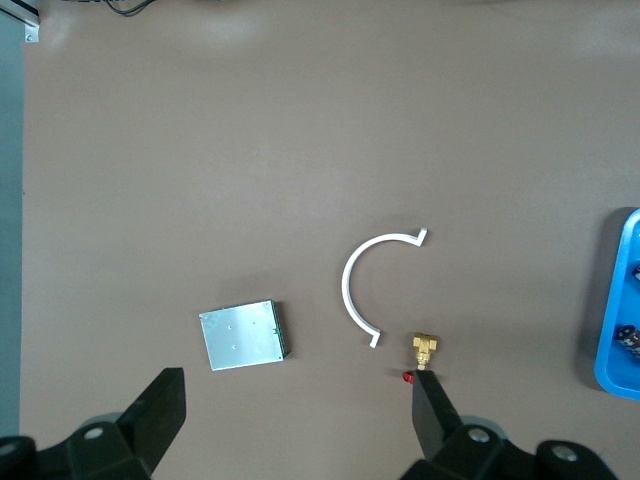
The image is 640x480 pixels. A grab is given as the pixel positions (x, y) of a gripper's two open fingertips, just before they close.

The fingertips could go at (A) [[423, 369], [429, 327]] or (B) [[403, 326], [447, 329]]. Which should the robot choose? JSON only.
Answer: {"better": "A", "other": "misses"}

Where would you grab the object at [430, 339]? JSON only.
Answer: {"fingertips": [[405, 345], [440, 350]]}

